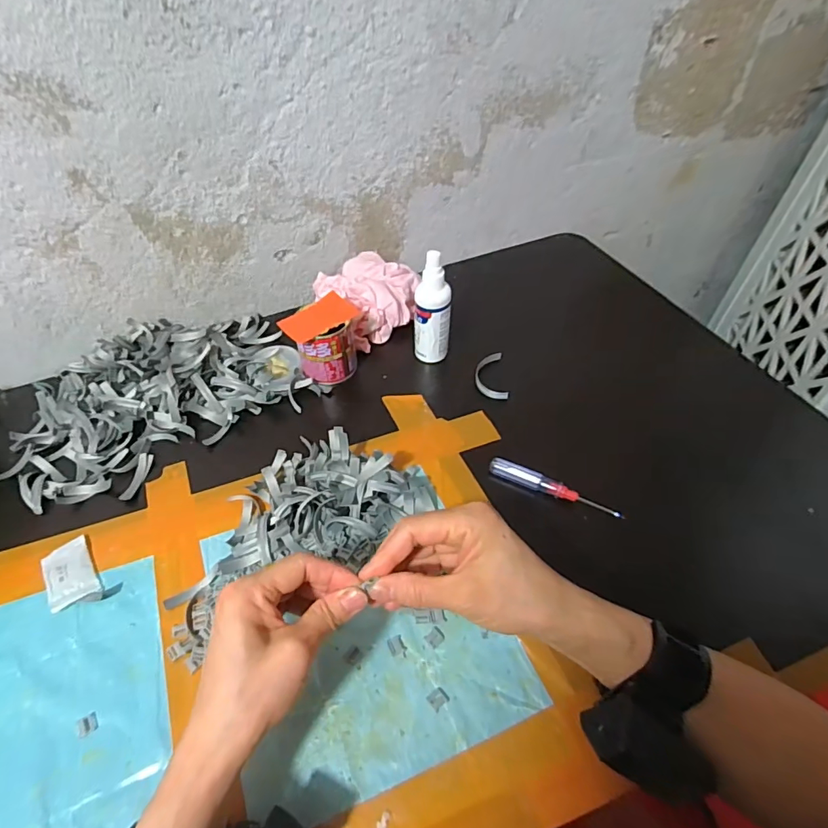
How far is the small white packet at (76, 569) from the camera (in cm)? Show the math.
Edges: (77, 536), (99, 599)
Actual span across the view ~ 6.0 cm
Apparent span = sqrt((99 - 77)**2 + (599 - 536)**2) = 67 px
Focal length ~ 470 px
Depth = focal length * actual span / apparent span = 470 * 6.0 / 67 = 42.1 cm
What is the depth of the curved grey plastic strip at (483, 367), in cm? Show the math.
Edges: (490, 354), (498, 401)
Actual span across the view ~ 5.5 cm
Apparent span = sqrt((498 - 490)**2 + (401 - 354)**2) = 48 px
Depth = focal length * actual span / apparent span = 470 * 5.5 / 48 = 53.9 cm
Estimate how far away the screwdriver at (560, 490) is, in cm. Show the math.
Edges: (489, 464), (623, 517)
Actual span across the view ~ 13.4 cm
Apparent span = sqrt((623 - 489)**2 + (517 - 464)**2) = 144 px
Depth = focal length * actual span / apparent span = 470 * 13.4 / 144 = 43.7 cm
